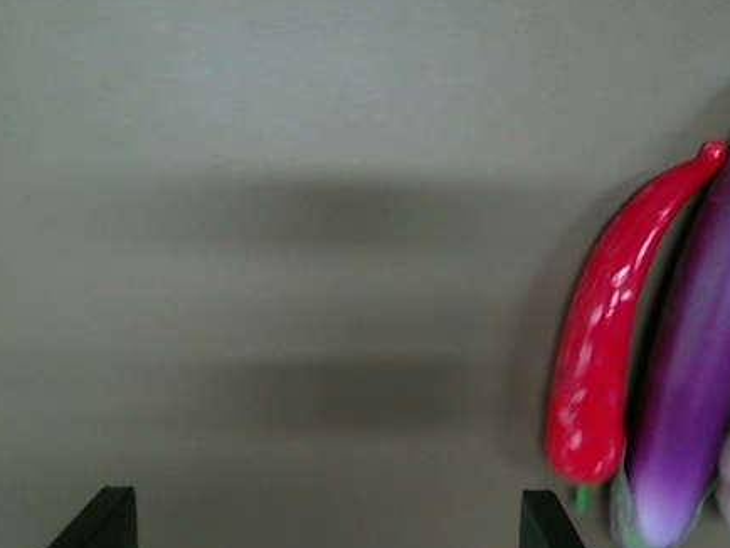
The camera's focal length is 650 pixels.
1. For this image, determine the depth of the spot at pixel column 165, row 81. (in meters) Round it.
0.26
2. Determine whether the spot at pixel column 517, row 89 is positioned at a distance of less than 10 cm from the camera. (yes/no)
No
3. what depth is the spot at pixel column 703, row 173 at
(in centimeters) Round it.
27
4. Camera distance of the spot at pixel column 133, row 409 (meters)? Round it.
0.29
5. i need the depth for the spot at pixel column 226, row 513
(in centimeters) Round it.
31
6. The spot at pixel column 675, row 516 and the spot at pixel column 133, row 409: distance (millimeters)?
244
